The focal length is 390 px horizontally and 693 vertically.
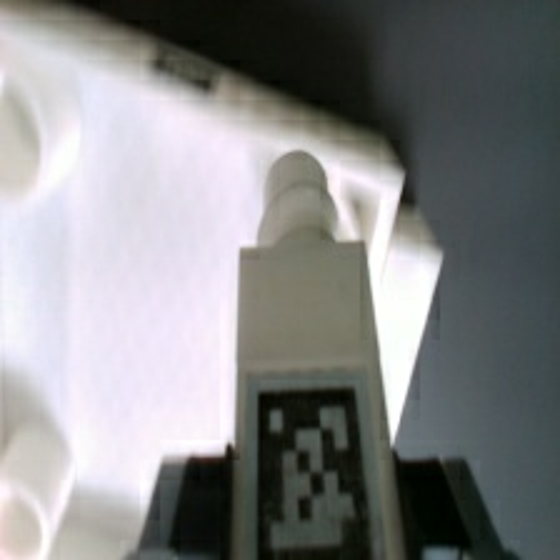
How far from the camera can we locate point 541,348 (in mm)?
194

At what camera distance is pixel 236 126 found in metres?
0.141

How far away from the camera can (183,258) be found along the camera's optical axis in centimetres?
18.0

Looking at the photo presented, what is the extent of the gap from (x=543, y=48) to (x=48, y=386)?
0.777ft

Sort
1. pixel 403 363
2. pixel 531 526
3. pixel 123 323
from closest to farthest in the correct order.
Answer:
pixel 403 363
pixel 123 323
pixel 531 526

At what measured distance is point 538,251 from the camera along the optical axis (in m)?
0.181

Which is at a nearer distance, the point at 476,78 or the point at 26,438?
the point at 476,78

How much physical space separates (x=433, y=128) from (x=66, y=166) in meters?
0.156

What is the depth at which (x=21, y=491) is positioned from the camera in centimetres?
17.9

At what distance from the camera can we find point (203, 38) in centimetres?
15.8

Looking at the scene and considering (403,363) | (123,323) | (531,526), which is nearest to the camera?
(403,363)

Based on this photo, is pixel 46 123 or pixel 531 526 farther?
pixel 531 526

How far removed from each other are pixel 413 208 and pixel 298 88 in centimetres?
6.0

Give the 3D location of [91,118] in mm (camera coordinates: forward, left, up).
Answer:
(164, 80, 36)

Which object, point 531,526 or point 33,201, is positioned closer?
point 33,201

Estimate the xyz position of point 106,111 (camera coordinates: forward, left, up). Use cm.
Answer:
(16.3, 7.3, 3.8)

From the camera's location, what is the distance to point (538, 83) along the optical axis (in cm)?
16.3

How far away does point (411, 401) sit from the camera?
20.2 centimetres

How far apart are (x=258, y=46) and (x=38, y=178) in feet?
0.325

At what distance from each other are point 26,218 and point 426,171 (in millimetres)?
175

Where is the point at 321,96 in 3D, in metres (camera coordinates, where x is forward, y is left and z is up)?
(0.164, -0.015, 0.042)

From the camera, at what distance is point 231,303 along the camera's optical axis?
0.186m

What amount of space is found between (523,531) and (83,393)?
24.0 centimetres
